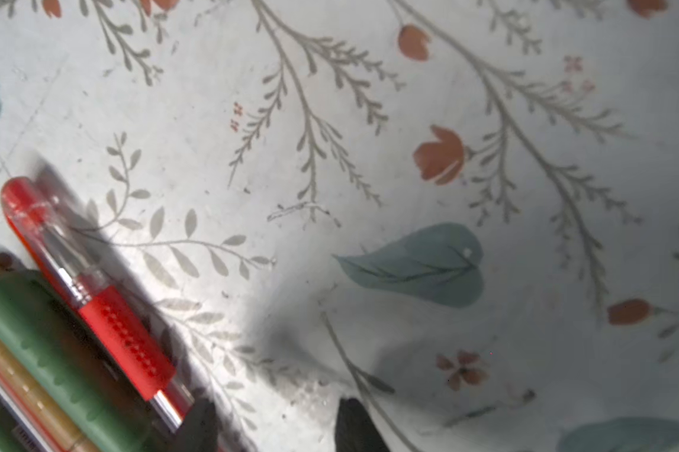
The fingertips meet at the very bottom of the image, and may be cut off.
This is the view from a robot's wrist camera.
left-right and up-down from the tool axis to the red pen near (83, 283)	left by 0.054 m and up by 0.021 m
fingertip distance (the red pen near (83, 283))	0.062 m
